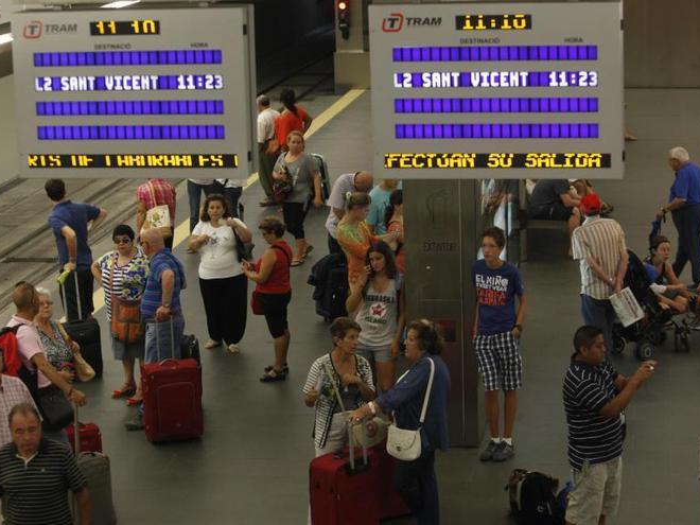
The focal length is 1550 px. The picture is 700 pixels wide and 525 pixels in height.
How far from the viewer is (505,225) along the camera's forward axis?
16851 millimetres

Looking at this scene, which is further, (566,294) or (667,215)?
(667,215)

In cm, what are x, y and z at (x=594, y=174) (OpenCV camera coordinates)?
(168, -61, 1066)

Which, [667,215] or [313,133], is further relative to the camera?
[313,133]

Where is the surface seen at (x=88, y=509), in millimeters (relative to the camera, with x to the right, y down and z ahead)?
(-1565, 1479, 9297)

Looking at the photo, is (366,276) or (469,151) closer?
(469,151)

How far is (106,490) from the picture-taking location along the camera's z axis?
11259mm

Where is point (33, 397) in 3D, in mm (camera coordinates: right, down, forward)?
(-2247, 956, 11027)

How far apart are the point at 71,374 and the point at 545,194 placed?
333 inches

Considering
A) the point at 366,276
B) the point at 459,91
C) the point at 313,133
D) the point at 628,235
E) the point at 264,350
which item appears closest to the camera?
the point at 459,91

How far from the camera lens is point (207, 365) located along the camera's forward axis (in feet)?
48.8

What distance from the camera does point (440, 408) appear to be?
10.4 m

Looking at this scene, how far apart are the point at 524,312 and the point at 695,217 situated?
200 inches

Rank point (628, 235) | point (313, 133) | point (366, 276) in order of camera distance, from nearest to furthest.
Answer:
1. point (366, 276)
2. point (628, 235)
3. point (313, 133)

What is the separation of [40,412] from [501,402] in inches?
173

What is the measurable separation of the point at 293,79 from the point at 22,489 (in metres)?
26.1

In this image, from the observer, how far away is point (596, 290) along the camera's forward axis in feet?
44.4

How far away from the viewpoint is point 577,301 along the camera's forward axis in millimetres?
16551

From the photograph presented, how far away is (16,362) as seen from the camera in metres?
10.9

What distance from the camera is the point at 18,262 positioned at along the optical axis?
19911 millimetres

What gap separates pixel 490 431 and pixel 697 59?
65.7 ft

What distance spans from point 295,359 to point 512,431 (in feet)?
9.21

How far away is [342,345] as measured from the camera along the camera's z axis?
1073 centimetres
